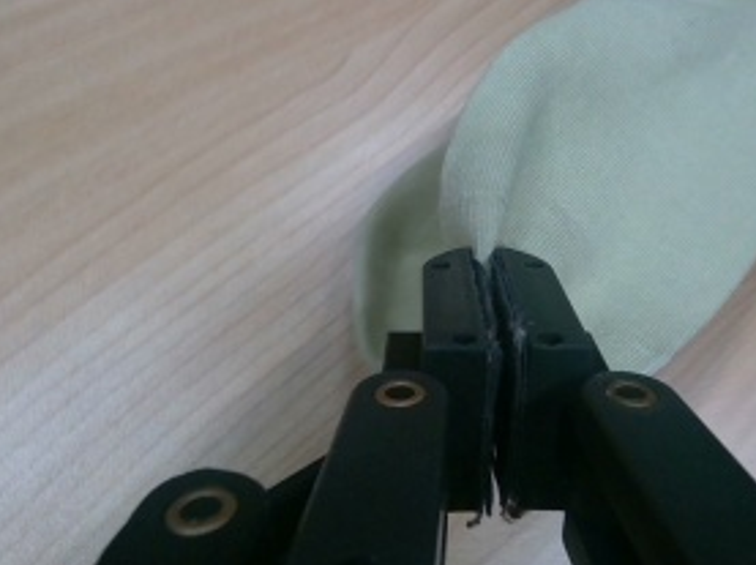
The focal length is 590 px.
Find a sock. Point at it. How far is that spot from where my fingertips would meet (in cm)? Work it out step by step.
Where the fingertips would meet: at (476, 321), depth ≈ 11.4 cm
Sock: at (670, 107), depth ≈ 15.2 cm
Ahead = object depth - fingertip depth = 15.2 - 11.4 = 3.8 cm
Right of the fingertips ≈ 5.3 cm
Down from the fingertips ≈ -5.2 cm
Straight-line distance = sqrt(ahead^2 + right^2 + down^2) = sqrt(3.8^2 + 5.3^2 + (-5.2)^2) = 8.3 cm
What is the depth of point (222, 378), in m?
0.146
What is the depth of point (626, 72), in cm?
14.7
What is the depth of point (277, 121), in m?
0.183
